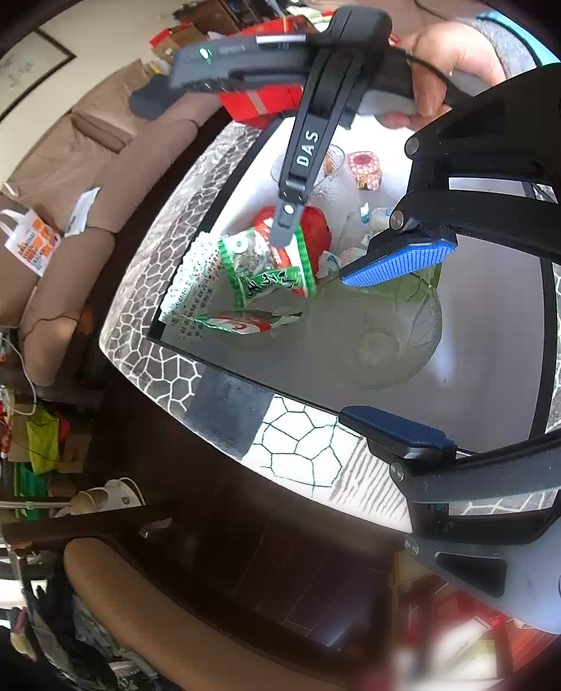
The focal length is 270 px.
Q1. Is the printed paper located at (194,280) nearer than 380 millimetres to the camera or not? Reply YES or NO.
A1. YES

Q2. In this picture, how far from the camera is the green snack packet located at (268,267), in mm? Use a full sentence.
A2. The camera sees the green snack packet located at (268,267) at a depth of 214 millimetres.

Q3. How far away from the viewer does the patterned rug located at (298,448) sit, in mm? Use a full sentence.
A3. The distance between the lens and the patterned rug located at (298,448) is 249 millimetres.

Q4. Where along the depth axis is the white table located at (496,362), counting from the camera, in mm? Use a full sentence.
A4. The image puts the white table located at (496,362) at a depth of 193 millimetres.

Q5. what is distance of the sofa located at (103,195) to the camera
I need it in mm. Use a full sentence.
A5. Seen from the camera, the sofa located at (103,195) lies at a depth of 746 millimetres.

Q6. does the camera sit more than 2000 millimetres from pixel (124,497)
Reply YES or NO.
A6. NO

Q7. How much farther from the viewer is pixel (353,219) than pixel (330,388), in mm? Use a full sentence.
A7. The range offset of pixel (353,219) beyond pixel (330,388) is 106 millimetres.

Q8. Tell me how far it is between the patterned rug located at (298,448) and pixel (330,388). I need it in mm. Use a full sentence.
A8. Measured point to point, the patterned rug located at (298,448) and pixel (330,388) are 114 millimetres apart.

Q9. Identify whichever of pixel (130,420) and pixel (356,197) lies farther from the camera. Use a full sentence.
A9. Comparing how far pixel (130,420) and pixel (356,197) are from the camera, the farther is pixel (130,420).

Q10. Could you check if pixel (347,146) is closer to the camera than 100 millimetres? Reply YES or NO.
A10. NO

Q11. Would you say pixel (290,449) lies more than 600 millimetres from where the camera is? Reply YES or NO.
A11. NO

